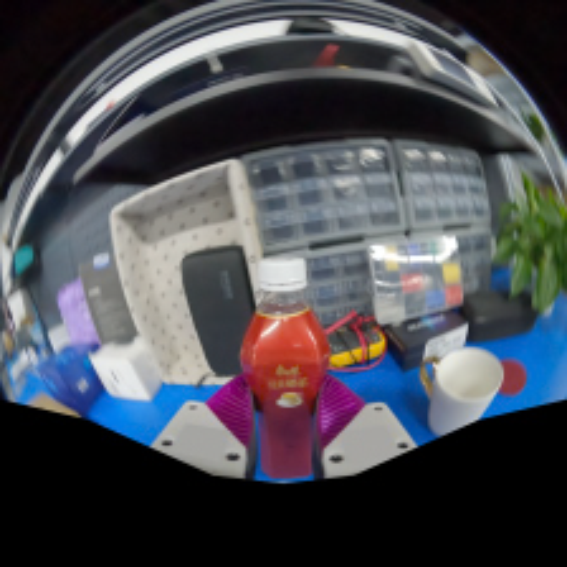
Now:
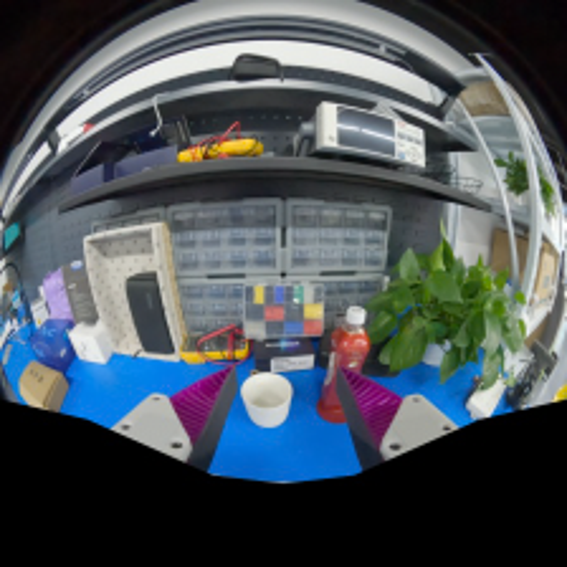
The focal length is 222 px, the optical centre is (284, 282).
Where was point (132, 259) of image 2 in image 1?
[189, 236]
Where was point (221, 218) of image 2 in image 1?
[320, 165]
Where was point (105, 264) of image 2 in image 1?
[144, 252]
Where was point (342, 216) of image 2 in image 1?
[447, 159]
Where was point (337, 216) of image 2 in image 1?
[443, 159]
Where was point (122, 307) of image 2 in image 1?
[173, 315]
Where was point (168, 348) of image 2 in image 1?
hidden
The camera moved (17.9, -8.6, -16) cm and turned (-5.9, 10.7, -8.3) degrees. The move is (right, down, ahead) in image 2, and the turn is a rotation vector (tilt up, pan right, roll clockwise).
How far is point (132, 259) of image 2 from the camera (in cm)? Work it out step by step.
Same point in image 1: (189, 236)
Lens distortion: too large to triangulate
Depth ≈ 47.6 cm
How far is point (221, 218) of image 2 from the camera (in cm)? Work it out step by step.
Same point in image 1: (320, 165)
Lens distortion: too large to triangulate
Depth ≈ 48.5 cm
